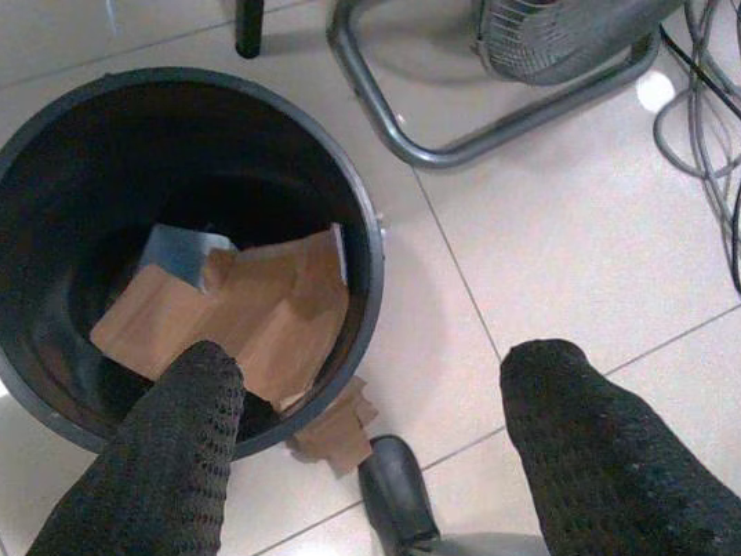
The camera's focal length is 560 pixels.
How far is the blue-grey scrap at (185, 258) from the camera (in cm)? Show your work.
True size ≈ 5.2 cm
Edge pixels: (179, 279), (194, 230)
Size in the image = √((194 − 179)² + (279 − 230)²) = 51 px
Depth = focal length × true size / size in the image = 560 × 5.2 / 51 = 57.1 cm
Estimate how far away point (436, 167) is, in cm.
66.1
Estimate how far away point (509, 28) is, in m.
0.45
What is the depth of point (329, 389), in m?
0.37
